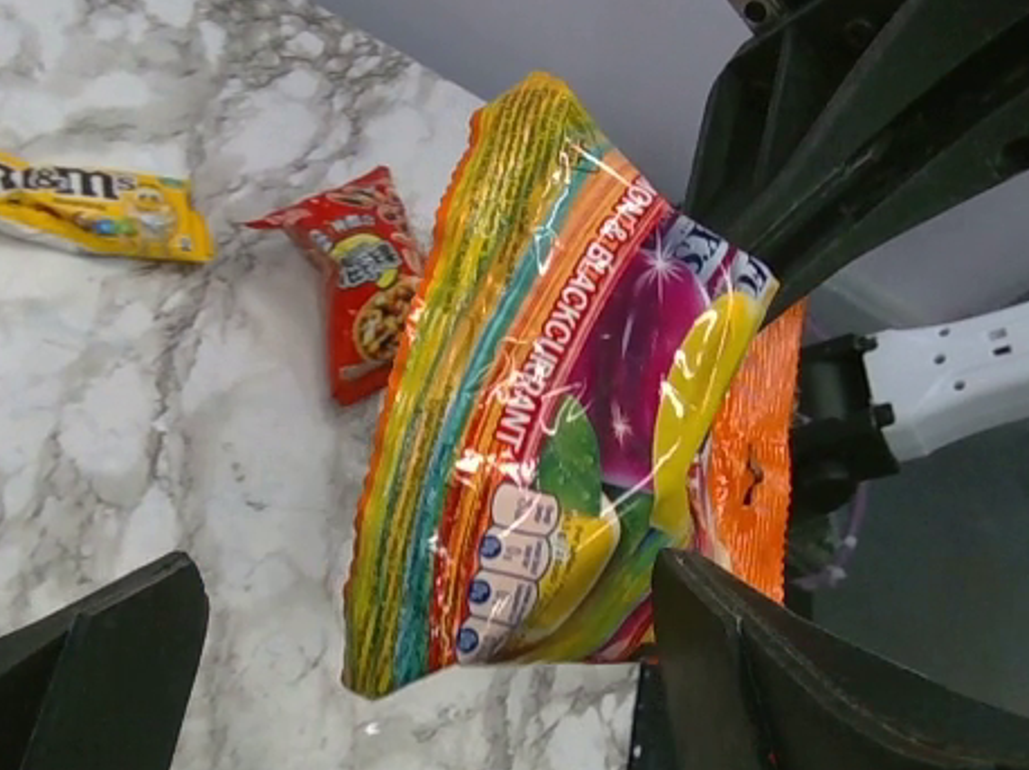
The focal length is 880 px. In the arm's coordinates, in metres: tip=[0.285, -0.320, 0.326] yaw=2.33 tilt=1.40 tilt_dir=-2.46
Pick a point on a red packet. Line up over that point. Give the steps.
Red packet: at (353, 234)
Going straight down, the gripper lands at: (409, 585)
Offset right in the image: about 0.049 m, ignoring height (the point only appears left of the landing spot because of the viewpoint)
Offset up in the image: about 0.307 m
Image right, in the arm's axes = (cos(yaw), sin(yaw)) = (cos(2.33), sin(2.33)) = (-0.688, 0.725)
Image up, in the arm's axes = (-sin(yaw), cos(yaw)) = (-0.725, -0.688)
Move = offset right * image right + offset up * image up = 0.049 * (-0.688, 0.725) + 0.307 * (-0.725, -0.688) = (-0.256, -0.176) m
Target = tip + move = (0.285, -0.320) + (-0.256, -0.176) = (0.029, -0.496) m
Length of the move = sqrt((-0.256)^2 + (-0.176)^2) = 0.311 m
Lined up before moving (within 0.02 m)? 0.311 >= 0.02, so no
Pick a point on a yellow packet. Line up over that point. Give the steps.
Yellow packet: at (97, 212)
Going straight down, the gripper lands at: (409, 585)
Offset right in the image: about -0.087 m
Offset up in the image: about 0.296 m
Image right, in the arm's axes = (cos(yaw), sin(yaw)) = (cos(2.33), sin(2.33)) = (-0.688, 0.725)
Image up, in the arm's axes = (-sin(yaw), cos(yaw)) = (-0.725, -0.688)
Move = offset right * image right + offset up * image up = -0.087 * (-0.688, 0.725) + 0.296 * (-0.725, -0.688) = (-0.155, -0.267) m
Target = tip + move = (0.285, -0.320) + (-0.155, -0.267) = (0.130, -0.587) m
Length of the move = sqrt((-0.155)^2 + (-0.267)^2) = 0.309 m
Lined up before moving (within 0.02 m)? 0.309 >= 0.02, so no
